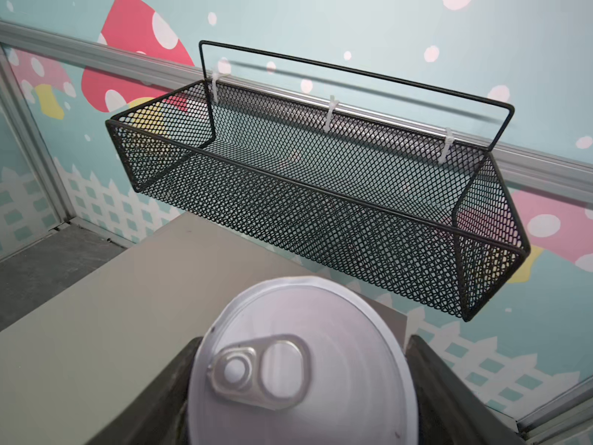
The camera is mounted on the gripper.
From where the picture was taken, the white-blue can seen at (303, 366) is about 8.6cm away.
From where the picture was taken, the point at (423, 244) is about 18.1cm away.
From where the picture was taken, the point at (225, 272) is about 19.2cm away.
